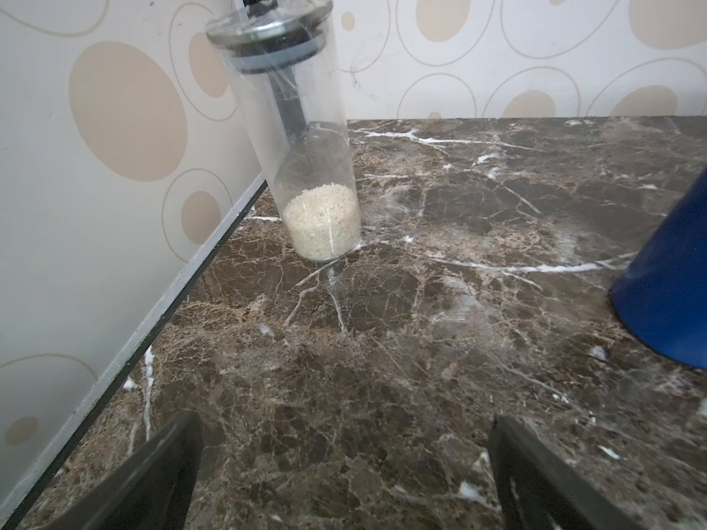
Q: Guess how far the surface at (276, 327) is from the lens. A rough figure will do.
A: About 22 cm
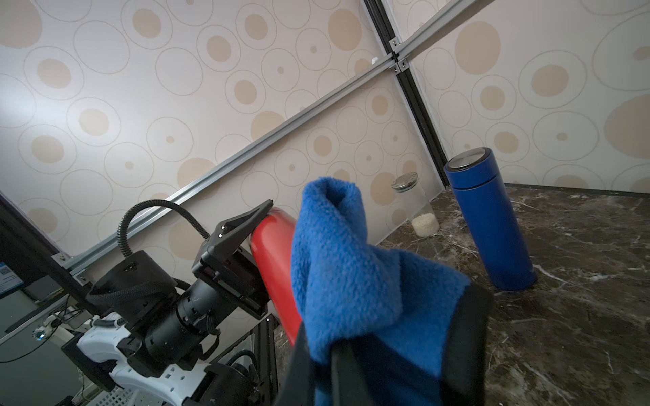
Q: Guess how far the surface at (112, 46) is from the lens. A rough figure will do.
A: About 52 cm
